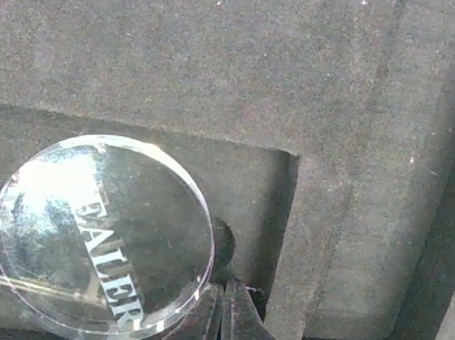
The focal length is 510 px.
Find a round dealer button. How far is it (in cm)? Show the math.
Pixel: (100, 238)
Edge pixels: (29, 314), (179, 165)
Size in the image = √((179 - 29)² + (314 - 165)²) = 211 px
Physical size ≈ 5.7 cm
Depth = focal length · physical size / size in the image = 510 · 5.7 / 211 = 13.8 cm
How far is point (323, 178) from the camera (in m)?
0.127
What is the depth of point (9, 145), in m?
0.126
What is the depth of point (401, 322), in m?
0.171
